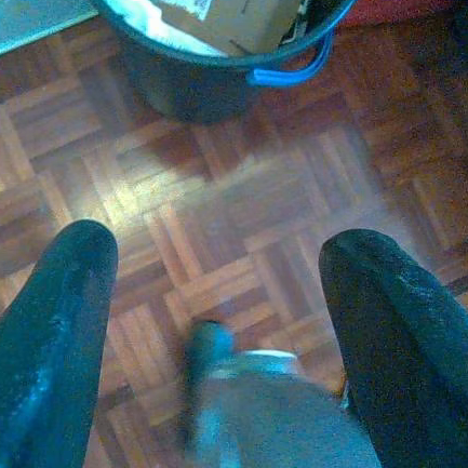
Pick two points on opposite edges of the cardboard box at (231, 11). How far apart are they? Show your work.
Physical size ≈ 15.7 cm
Endpoints: (163, 11), (296, 11)
Apparent size = 296 − 163 = 133 px
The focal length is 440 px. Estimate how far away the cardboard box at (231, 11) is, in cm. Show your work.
Depth = focal length × physical size ÷ apparent size = 440 × 15.7 ÷ 133 = 51.9 cm
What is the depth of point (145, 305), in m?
0.659
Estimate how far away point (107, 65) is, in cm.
66.5
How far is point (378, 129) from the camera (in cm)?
66.6
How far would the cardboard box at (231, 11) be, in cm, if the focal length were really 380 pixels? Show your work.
Depth = focal length × physical size ÷ apparent size = 380 × 15.7 ÷ 133 = 44.9 cm
